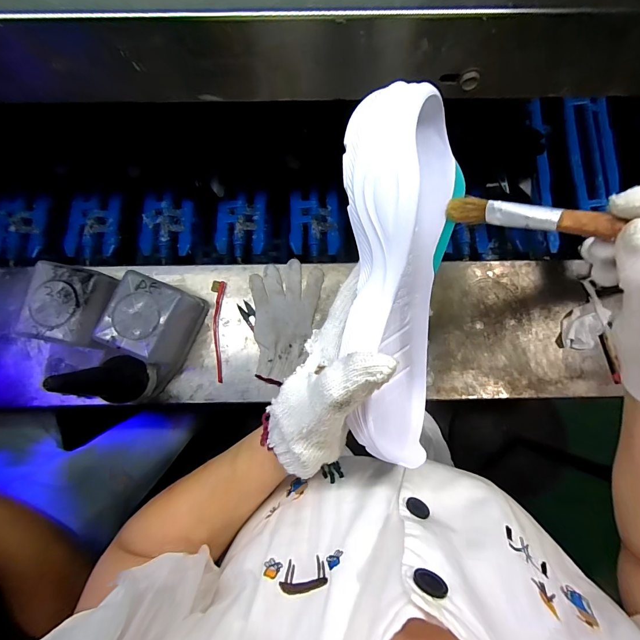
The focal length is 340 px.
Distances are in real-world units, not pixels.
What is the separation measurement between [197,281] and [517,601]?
552mm

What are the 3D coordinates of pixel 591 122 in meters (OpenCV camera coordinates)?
(0.562, -0.410, 0.688)

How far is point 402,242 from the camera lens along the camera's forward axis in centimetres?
17.7

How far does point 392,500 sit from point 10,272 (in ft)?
2.315

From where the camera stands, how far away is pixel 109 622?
0.535 feet

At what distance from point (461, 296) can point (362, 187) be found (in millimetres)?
469

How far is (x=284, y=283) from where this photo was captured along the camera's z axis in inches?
22.79

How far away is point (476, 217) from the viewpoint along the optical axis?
8.11 inches

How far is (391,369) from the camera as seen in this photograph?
0.555 feet

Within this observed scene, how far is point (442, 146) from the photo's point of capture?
20.8cm

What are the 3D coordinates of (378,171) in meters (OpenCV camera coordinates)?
(0.030, -0.076, 0.170)

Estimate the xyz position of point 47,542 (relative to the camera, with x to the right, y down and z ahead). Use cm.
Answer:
(-36.8, 30.1, 46.6)

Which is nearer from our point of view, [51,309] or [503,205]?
[503,205]

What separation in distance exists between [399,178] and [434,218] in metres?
0.069

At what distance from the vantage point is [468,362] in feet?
1.876

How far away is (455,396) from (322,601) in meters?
0.437

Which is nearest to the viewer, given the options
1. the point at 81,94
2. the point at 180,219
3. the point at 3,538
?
the point at 81,94

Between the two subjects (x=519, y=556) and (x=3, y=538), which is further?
(x=3, y=538)

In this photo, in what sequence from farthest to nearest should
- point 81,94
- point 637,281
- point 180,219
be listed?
1. point 180,219
2. point 81,94
3. point 637,281

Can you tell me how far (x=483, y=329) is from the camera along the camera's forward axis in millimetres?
577

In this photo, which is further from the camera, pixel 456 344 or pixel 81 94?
pixel 456 344

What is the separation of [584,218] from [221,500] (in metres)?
0.302

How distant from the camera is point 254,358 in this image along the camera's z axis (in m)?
0.563
